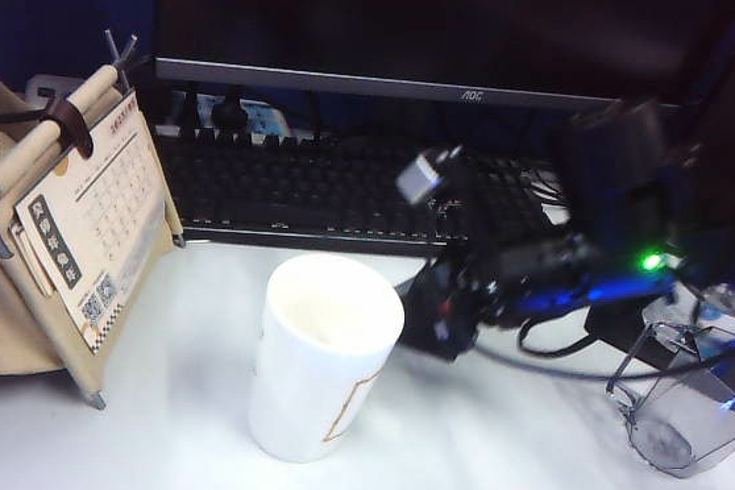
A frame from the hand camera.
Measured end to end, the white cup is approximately 13.8 centimetres.
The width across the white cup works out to 7.3 centimetres.
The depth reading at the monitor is 61.4 centimetres.
